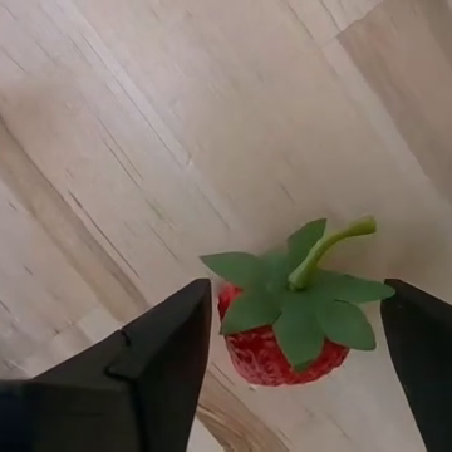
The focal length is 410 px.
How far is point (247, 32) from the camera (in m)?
0.11
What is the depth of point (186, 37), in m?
0.11
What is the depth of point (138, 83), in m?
0.11
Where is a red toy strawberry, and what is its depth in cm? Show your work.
Location: (294, 325)
Edge pixels: (221, 326), (379, 282)
Size in the image = √((379 - 221)² + (326 - 282)²) = 164 px
Real size ≈ 4.0 cm
Distance = focal length × real size / size in the image = 410 × 4.0 / 164 = 10.0 cm
